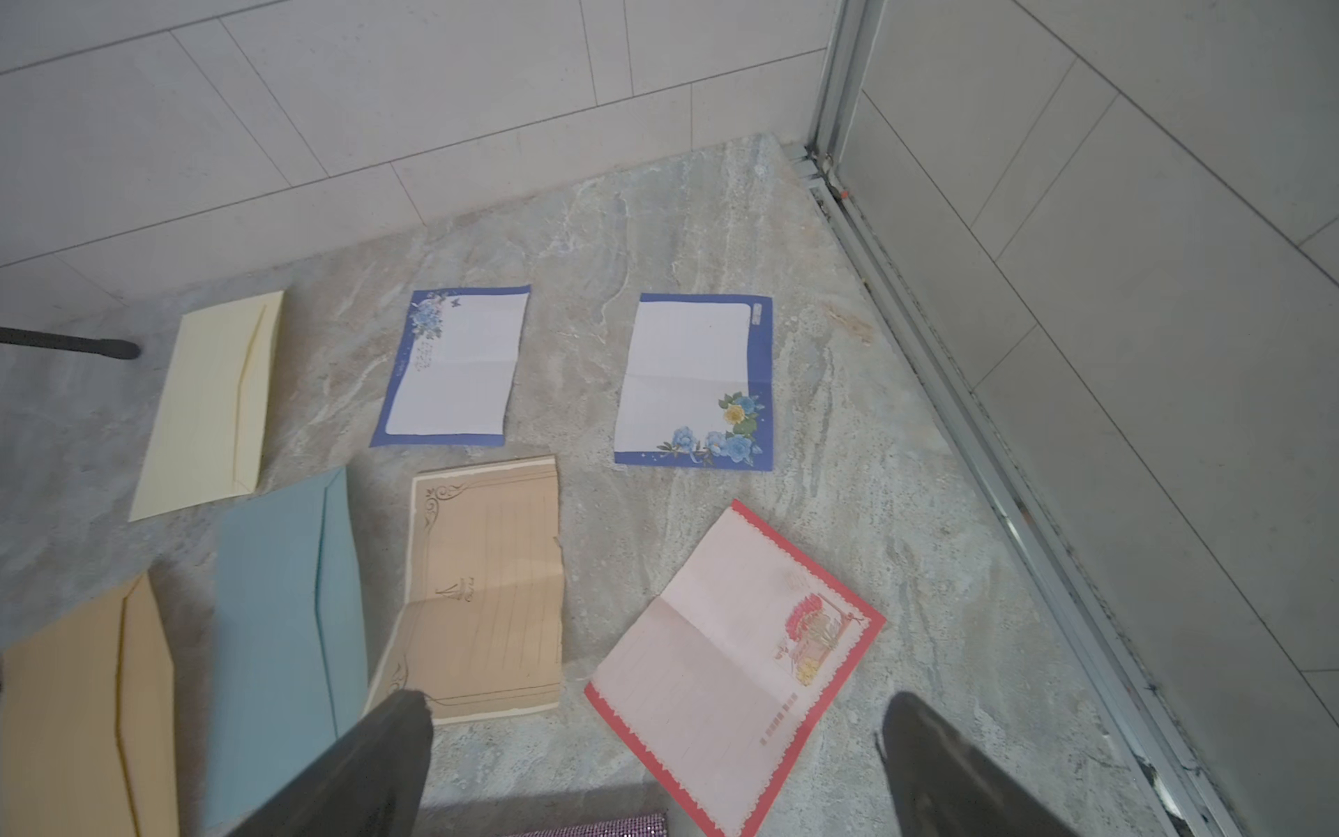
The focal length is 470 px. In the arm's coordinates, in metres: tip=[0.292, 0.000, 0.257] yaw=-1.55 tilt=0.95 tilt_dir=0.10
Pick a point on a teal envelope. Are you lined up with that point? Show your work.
Teal envelope: at (290, 646)
Going straight down, the gripper lands at: (687, 710)
Gap right in the image ≈ -0.295 m
Gap up in the image ≈ 0.036 m
Image right, in the arm's axes = (cos(yaw), sin(yaw)) = (cos(-1.55), sin(-1.55)) = (0.021, -1.000)
Image up, in the arm's axes = (-sin(yaw), cos(yaw)) = (1.000, 0.021)
Move = gap right × image right + gap up × image up = -0.295 × (0.021, -1.000) + 0.036 × (1.000, 0.021) = (0.030, 0.296) m
Target = tip + move = (0.292, 0.000) + (0.030, 0.296) = (0.322, 0.296) m
Length of the move = √(0.030² + 0.296²) = 0.298 m
Lined up (within 0.02 m)? 0.298 ≥ 0.02, so no
